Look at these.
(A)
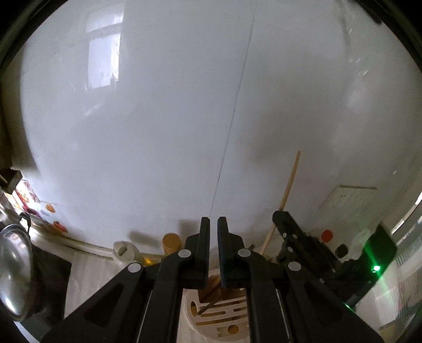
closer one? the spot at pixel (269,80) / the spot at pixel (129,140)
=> The spot at pixel (269,80).
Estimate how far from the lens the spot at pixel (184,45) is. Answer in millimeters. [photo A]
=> 104 millimetres.
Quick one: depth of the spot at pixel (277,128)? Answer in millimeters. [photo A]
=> 169 millimetres.
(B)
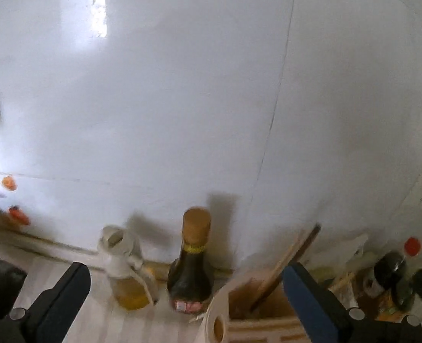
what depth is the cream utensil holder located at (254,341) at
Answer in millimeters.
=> 175 millimetres.
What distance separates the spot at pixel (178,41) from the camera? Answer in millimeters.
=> 181 millimetres.
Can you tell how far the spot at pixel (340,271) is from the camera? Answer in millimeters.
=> 293 millimetres.
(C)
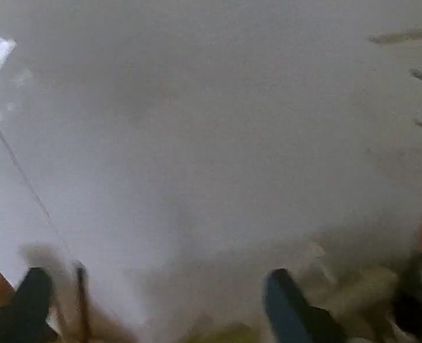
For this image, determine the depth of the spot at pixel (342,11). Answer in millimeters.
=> 171 millimetres.
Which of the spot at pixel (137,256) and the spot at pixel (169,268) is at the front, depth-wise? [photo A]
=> The spot at pixel (169,268).
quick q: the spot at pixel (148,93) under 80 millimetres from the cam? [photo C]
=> No.
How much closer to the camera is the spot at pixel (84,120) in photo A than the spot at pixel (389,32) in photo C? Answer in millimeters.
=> 40 millimetres.
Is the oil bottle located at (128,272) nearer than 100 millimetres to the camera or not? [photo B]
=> No.
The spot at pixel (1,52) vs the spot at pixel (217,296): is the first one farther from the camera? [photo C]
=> No.
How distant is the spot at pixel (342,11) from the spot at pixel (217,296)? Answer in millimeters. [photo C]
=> 230 millimetres.
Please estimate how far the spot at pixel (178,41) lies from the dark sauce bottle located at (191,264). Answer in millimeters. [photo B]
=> 253 millimetres.
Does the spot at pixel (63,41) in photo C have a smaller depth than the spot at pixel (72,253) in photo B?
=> Yes.
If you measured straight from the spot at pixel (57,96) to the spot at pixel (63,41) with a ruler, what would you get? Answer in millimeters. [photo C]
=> 34 millimetres.
